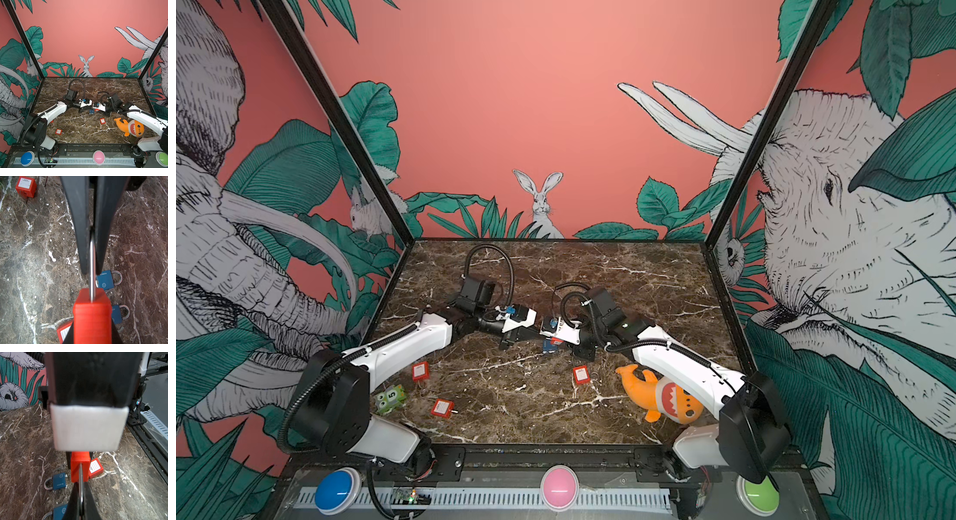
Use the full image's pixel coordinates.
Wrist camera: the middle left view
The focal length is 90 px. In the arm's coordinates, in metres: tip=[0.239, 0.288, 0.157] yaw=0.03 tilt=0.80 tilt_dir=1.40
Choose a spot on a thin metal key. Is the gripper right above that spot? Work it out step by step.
Thin metal key: pixel (91, 266)
Where the gripper would land: (90, 316)
Offset right in the image ≈ -0.009 m
Offset up in the image ≈ 0.034 m
Image right, in the arm's axes = (cos(yaw), sin(yaw)) = (cos(0.03), sin(0.03)) = (1.000, 0.030)
Image up, in the arm's axes = (-sin(yaw), cos(yaw)) = (-0.030, 1.000)
Move = offset right · image right + offset up · image up = -0.009 · (1.000, 0.030) + 0.034 · (-0.030, 1.000) = (-0.010, 0.034) m
Goal = tip + move = (0.239, 0.288) + (-0.010, 0.034) = (0.229, 0.322) m
Length of the move = √((-0.010)² + 0.034²) = 0.035 m
Lined up (within 0.02 m)? 0.035 ≥ 0.02, so no
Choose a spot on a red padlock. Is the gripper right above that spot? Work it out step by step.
Red padlock: pixel (92, 315)
Where the gripper would land: (90, 316)
Offset right in the image ≈ -0.009 m (measured parallel to the ground, though from here the point appears right of the landing spot)
Offset up in the image ≈ 0.009 m
Image right, in the arm's axes = (cos(yaw), sin(yaw)) = (cos(0.03), sin(0.03)) = (1.000, 0.030)
Image up, in the arm's axes = (-sin(yaw), cos(yaw)) = (-0.030, 1.000)
Move = offset right · image right + offset up · image up = -0.009 · (1.000, 0.030) + 0.009 · (-0.030, 1.000) = (-0.009, 0.009) m
Goal = tip + move = (0.239, 0.288) + (-0.009, 0.009) = (0.230, 0.297) m
Length of the move = √((-0.009)² + 0.009²) = 0.013 m
Lined up (within 0.02 m)? 0.013 < 0.02, so yes
